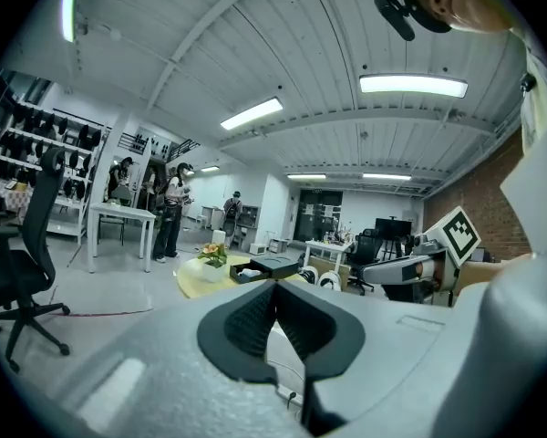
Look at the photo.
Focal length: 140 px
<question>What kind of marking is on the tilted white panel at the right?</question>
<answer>A black-and-white square fiducial marker</answer>
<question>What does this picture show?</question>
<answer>A wide-angle view from a gripper's camera of a bright workshop-like room with tables, office chairs, shelves and a few people in the background.</answer>
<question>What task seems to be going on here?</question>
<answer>Unclear; the gripper isn't visibly holding anything</answer>
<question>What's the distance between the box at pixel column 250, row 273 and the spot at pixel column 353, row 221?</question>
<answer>Roughly 5.14 m.</answer>
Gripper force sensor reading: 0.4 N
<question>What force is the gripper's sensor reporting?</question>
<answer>The gripper's force sensor is reporting 0.4 N.</answer>
